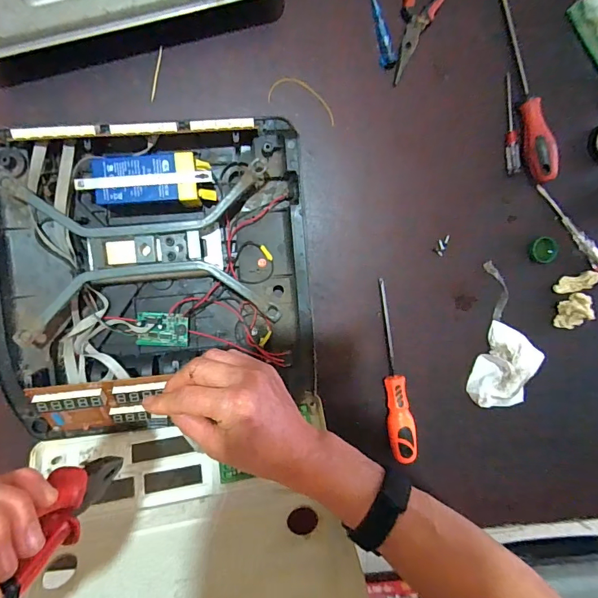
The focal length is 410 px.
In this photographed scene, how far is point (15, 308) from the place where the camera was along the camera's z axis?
0.420 meters

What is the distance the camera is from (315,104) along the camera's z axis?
486mm

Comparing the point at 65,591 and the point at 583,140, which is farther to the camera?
the point at 583,140

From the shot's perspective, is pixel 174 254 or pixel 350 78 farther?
pixel 350 78

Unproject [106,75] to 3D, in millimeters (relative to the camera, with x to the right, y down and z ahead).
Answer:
(-219, -253, 462)

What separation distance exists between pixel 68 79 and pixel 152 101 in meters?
0.093

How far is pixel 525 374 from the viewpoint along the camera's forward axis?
512mm

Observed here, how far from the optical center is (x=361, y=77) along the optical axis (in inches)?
19.35

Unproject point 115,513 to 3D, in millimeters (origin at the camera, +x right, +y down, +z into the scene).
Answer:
(-199, 232, 440)

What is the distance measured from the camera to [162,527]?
0.421 meters

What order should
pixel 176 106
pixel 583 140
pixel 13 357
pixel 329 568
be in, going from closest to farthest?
pixel 329 568
pixel 13 357
pixel 176 106
pixel 583 140

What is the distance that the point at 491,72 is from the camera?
20.10 inches

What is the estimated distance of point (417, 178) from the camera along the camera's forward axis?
50.9 centimetres

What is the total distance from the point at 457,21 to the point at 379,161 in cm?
19.9

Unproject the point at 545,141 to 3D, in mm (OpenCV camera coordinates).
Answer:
(299, -191, 493)

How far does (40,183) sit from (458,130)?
487mm

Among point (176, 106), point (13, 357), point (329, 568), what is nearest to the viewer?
point (329, 568)

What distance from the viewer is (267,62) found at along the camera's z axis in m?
0.475

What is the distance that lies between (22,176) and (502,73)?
568 millimetres

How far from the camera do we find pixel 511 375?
509 mm

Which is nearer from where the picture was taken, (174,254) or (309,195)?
(174,254)

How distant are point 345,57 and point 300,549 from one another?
543mm

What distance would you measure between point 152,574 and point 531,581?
323 millimetres
